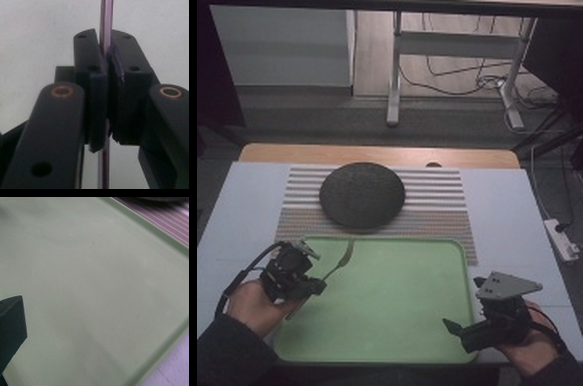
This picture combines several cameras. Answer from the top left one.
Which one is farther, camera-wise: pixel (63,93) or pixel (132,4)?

Pixel (132,4)

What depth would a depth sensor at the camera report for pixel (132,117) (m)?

Approximately 0.089 metres

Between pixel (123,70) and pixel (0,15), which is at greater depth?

Pixel (0,15)

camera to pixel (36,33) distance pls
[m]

Approximately 0.151 metres

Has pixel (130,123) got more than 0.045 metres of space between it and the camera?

Yes

